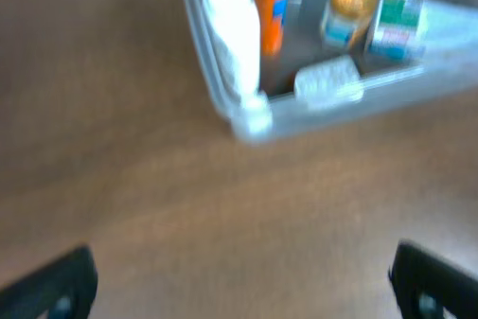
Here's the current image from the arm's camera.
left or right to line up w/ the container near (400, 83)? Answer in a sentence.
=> In the photo, the container near (400, 83) is found to the right of the gripper.
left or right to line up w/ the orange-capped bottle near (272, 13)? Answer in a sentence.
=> In the photo, the orange-capped bottle near (272, 13) is found to the right of the gripper.
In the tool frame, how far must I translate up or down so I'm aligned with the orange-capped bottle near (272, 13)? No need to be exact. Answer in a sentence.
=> The TCP, moving up or down in the tool frame to center on the orange-capped bottle near (272, 13), needs to go 6cm up.
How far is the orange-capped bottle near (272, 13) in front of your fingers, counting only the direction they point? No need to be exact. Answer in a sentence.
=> Moving straight along its axis, the tool tip reaches the level of the orange-capped bottle near (272, 13) after 21cm.
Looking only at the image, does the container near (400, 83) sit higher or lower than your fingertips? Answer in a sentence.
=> In the image, the container near (400, 83) appears higher than the fingertips.
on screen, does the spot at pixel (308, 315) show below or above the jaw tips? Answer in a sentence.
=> In the frame, the spot at pixel (308, 315) is below the jaw tips.
